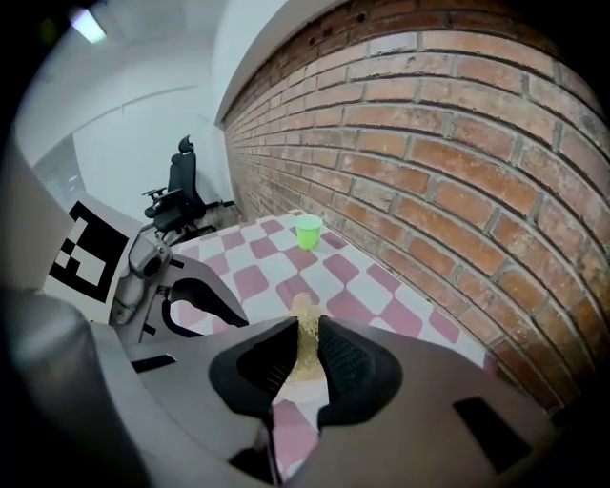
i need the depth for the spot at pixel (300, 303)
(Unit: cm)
11.3
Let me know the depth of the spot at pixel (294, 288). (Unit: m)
0.302
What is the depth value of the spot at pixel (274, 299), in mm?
278
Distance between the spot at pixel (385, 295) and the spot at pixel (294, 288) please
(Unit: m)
0.203
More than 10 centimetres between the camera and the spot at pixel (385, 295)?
Yes
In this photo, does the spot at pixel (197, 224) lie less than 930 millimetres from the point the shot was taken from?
No
